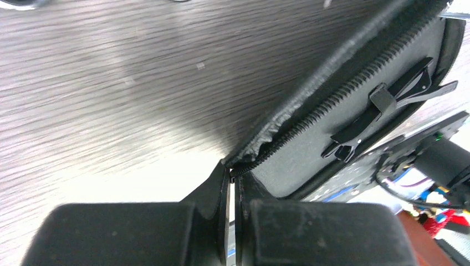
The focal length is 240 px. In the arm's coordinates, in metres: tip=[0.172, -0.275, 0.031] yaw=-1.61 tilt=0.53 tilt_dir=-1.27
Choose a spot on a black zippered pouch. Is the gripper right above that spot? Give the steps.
Black zippered pouch: pixel (341, 92)
Where the gripper would land: (216, 144)
Offset right in the picture ≈ 0.061 m
Offset up in the picture ≈ 0.042 m
Picture right, in the arm's axes = (cos(yaw), sin(yaw)) = (cos(-1.61), sin(-1.61)) = (-0.039, -0.999)
Picture up, in the arm's axes = (-sin(yaw), cos(yaw)) = (0.999, -0.039)
Move = offset right * picture right + offset up * picture up = 0.061 * (-0.039, -0.999) + 0.042 * (0.999, -0.039) = (0.040, -0.063) m
New position = tip + move = (0.172, -0.275) + (0.040, -0.063) = (0.212, -0.338) m
Distance to move = sqrt(0.040^2 + (-0.063)^2) = 0.075 m
Lined up (within 0.02 m)? 0.075 >= 0.02, so no
